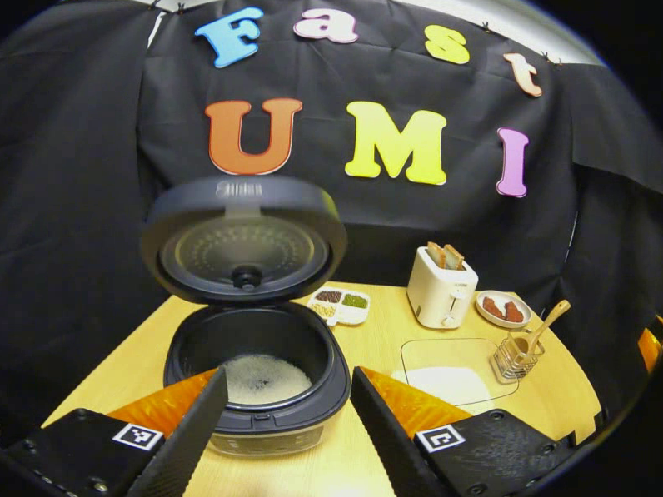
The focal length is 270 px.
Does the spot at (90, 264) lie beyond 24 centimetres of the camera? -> yes
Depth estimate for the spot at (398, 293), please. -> 78.2 centimetres
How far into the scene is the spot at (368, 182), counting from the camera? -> 82.5 centimetres
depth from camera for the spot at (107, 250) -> 64.8 centimetres
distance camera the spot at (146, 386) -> 34.3 centimetres
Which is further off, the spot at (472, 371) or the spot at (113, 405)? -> the spot at (472, 371)
